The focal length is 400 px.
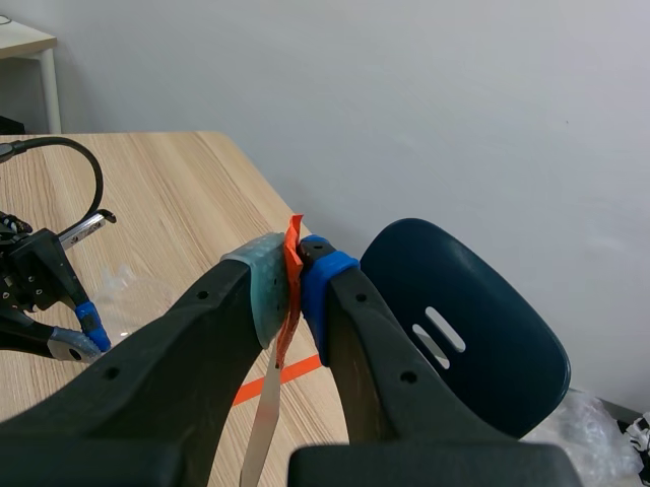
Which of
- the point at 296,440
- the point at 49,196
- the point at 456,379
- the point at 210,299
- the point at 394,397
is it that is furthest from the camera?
the point at 456,379

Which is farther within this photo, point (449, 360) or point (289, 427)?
point (449, 360)

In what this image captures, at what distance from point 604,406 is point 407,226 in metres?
1.509

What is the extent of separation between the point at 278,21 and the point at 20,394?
940 millimetres

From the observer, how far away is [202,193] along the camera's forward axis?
2.583ft

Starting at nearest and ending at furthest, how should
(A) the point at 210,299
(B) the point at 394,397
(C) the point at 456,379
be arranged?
(B) the point at 394,397, (A) the point at 210,299, (C) the point at 456,379

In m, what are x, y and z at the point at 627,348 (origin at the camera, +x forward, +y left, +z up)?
(1.415, -1.067, -0.388)

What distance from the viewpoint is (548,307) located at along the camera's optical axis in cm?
136.5

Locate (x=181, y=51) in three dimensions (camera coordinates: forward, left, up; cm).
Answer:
(108.6, 41.5, 52.6)

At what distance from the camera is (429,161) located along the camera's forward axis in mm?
1134

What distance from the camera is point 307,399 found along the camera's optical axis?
521 millimetres

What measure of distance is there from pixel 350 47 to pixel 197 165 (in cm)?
48.9

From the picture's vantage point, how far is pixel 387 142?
44.08 inches

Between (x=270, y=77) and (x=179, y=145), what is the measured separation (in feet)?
1.129

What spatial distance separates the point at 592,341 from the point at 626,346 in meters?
0.116

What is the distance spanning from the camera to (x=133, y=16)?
3.474 feet

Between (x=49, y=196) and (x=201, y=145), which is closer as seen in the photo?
(x=49, y=196)

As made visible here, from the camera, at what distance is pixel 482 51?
950 millimetres

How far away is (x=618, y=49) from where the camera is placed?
0.911m

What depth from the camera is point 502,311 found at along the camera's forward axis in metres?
0.715

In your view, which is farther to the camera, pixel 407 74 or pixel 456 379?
pixel 407 74

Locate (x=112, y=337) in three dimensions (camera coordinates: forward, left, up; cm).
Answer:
(50.6, 28.2, -12.3)

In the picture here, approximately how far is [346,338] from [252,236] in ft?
2.180
